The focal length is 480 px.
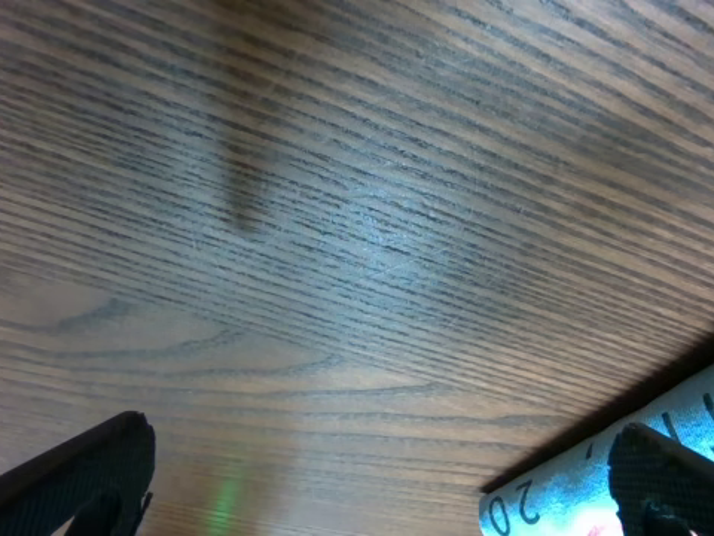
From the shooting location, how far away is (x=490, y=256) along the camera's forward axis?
117 mm

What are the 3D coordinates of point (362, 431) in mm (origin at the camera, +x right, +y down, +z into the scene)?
(2, 57, 170)

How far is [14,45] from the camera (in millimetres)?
93

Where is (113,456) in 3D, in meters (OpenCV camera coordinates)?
(-0.042, 0.032, 0.085)

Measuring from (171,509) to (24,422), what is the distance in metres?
0.08

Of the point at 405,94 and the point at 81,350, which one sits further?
the point at 81,350

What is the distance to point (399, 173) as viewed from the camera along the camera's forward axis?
104 mm

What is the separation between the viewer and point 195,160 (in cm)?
10.6

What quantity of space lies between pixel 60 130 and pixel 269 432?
116 millimetres

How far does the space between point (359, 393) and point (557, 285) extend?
0.07m

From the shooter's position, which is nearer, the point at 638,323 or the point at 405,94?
the point at 405,94

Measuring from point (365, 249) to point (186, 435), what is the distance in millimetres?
110

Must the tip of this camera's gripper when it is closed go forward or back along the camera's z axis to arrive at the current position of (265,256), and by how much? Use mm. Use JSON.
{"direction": "forward", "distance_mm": 27}

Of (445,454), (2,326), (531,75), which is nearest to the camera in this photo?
(531,75)

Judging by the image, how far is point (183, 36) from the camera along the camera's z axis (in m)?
0.09

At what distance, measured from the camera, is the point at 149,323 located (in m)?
0.14

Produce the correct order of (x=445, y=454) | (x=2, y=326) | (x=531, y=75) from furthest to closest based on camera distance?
(x=445, y=454) > (x=2, y=326) > (x=531, y=75)

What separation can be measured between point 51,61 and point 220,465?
0.15m

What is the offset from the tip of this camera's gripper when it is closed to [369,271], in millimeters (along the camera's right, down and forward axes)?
(-1, -33, 27)

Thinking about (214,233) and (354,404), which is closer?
(214,233)

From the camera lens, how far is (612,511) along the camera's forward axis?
148 millimetres

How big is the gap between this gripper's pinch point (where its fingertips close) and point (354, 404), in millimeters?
66

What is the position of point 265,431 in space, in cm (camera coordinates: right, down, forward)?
(-3.2, 5.8, 17.3)

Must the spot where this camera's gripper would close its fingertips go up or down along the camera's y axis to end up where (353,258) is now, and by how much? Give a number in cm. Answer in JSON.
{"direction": "up", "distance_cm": 3.6}

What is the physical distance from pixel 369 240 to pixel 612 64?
0.202 ft

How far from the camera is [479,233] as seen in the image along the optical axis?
0.11 meters

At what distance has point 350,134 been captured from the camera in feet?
0.33
